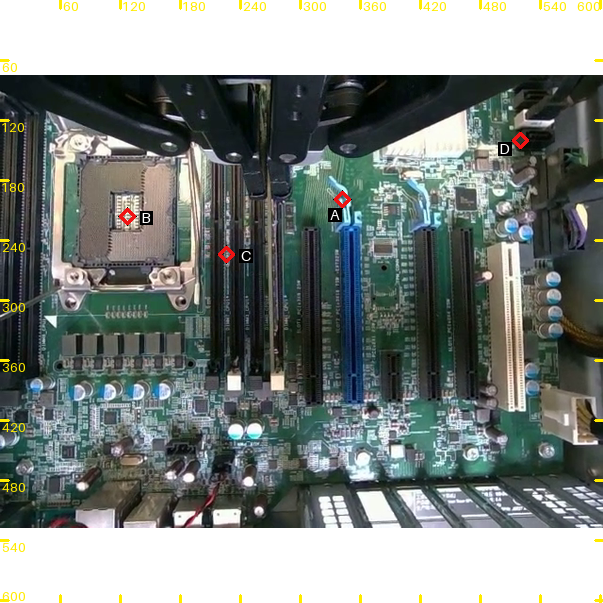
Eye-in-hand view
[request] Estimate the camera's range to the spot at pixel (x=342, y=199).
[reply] approximately 0.19 m
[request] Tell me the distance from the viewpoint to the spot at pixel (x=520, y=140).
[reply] approximately 0.20 m
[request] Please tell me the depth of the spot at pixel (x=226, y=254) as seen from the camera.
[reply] approximately 0.19 m
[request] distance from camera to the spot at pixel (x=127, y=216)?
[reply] approximately 0.19 m
